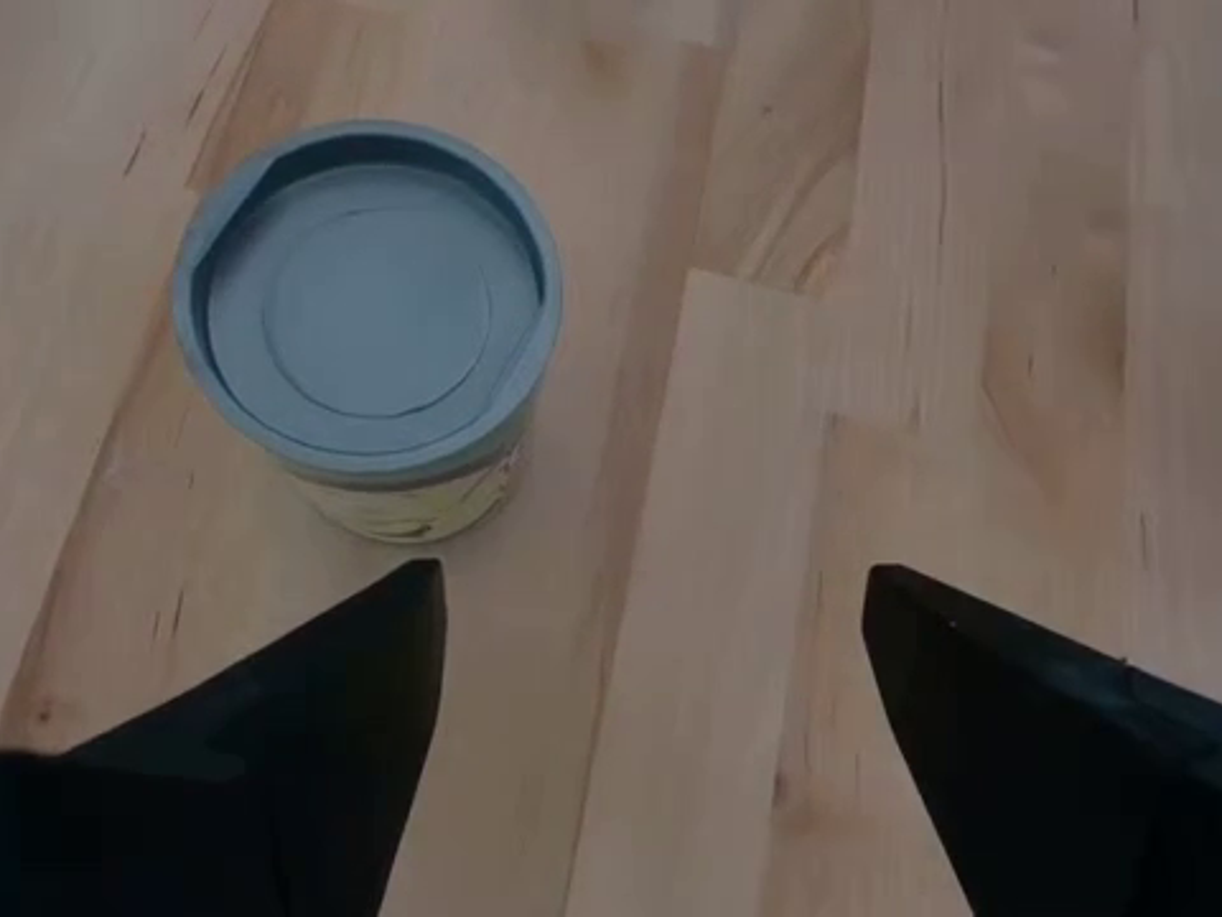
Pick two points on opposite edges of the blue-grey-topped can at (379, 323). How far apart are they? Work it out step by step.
Physical size ≈ 6.4 cm
Edges: (260, 444), (519, 184)
Size in pixels = sqrt((519 - 260)^2 + (444 - 184)^2) = 367 px
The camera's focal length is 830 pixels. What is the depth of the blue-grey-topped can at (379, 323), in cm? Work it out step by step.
Depth = focal length * physical size / size in pixels = 830 * 6.4 / 367 = 14.5 cm
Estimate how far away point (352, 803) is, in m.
0.075
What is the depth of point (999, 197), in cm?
26.5
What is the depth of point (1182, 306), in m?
0.263
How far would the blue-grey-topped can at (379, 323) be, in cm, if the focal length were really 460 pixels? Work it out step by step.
Depth = focal length * physical size / size in pixels = 460 * 6.4 / 367 = 8.0 cm
